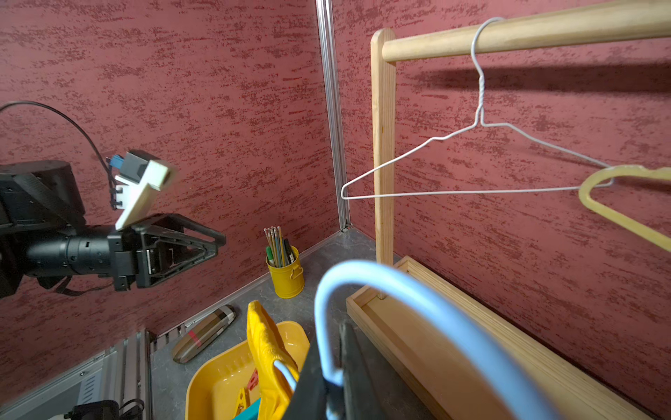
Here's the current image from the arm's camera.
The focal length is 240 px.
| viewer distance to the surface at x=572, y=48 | 328 millimetres |
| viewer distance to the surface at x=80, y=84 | 448 millimetres |
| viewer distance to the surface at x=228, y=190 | 681 millimetres |
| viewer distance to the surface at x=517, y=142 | 420 millimetres |
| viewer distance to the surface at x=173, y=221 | 330 millimetres |
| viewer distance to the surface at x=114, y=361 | 596 millimetres |
